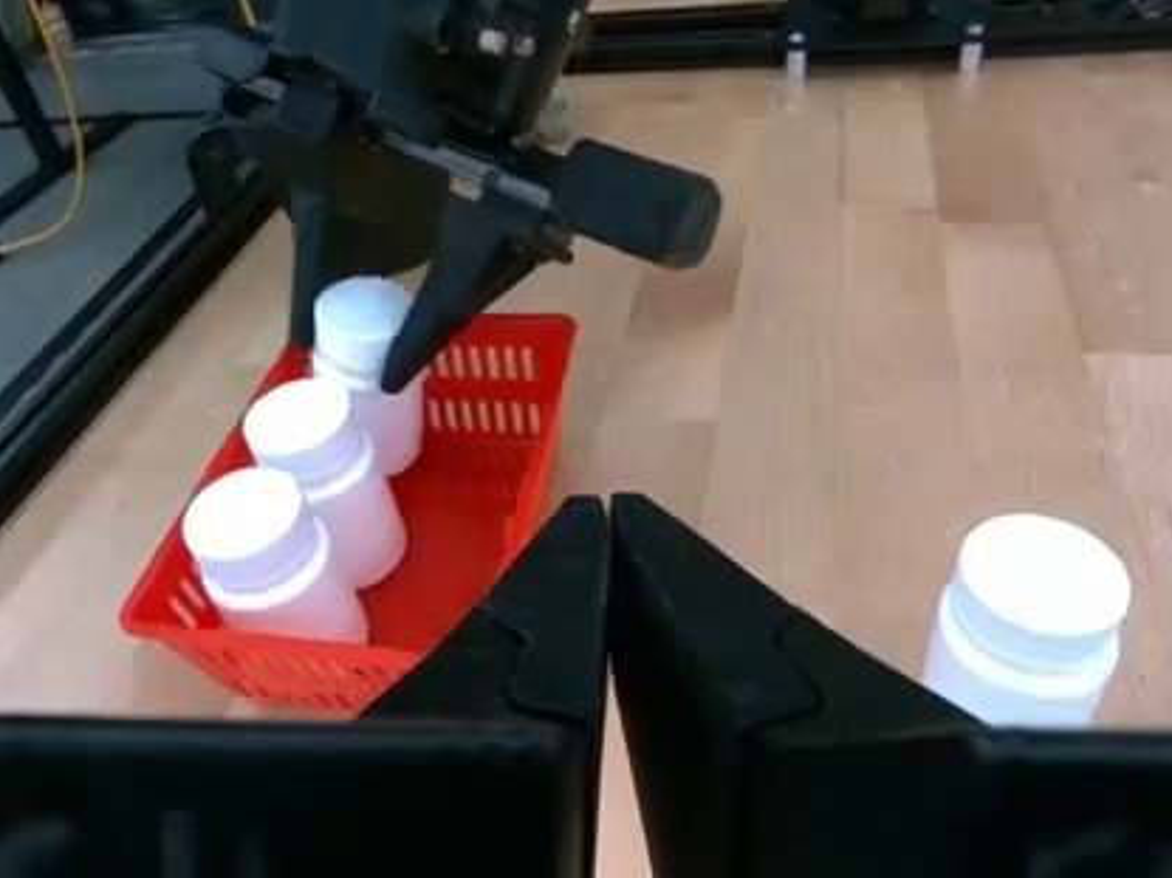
| the white cap near (252, 534) width | 33 millimetres |
| proximity winner the white cap near (252, 534) vs the bottle near (1023, 650) | The bottle |
| lens-to-basket near (473, 484) distance | 360 millimetres |
| point-to-point distance the basket near (473, 484)–the white cap near (252, 534) | 119 millimetres |
